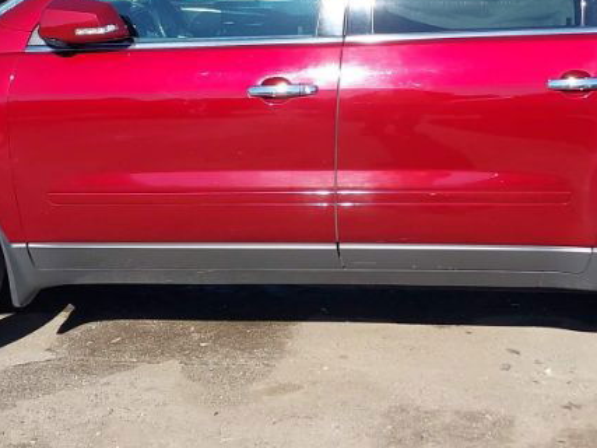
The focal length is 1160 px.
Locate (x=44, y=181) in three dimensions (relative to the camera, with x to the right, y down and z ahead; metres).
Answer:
(-0.95, -0.16, 4.38)

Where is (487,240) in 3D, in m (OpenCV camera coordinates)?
(0.70, 0.06, 4.27)

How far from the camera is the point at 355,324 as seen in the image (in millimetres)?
5063

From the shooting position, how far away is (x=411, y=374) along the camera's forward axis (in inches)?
179

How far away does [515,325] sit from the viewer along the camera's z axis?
198 inches

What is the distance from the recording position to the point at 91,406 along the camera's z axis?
4333 millimetres

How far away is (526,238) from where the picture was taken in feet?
13.9

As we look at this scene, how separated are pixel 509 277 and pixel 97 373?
1645 mm

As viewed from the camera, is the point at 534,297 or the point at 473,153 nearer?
the point at 473,153

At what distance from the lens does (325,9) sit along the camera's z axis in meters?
4.22

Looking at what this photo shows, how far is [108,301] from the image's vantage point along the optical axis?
5402mm

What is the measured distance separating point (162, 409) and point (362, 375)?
0.78 metres

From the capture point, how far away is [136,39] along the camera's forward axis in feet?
14.2

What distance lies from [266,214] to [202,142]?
359 millimetres

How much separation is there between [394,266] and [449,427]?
0.63 m

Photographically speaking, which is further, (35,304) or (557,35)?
(35,304)

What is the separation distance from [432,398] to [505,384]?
31 cm

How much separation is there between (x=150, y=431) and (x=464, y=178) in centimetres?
143

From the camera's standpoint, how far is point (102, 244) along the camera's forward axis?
446 cm

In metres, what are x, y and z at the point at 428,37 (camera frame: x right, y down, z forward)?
(0.47, -0.68, 4.15)
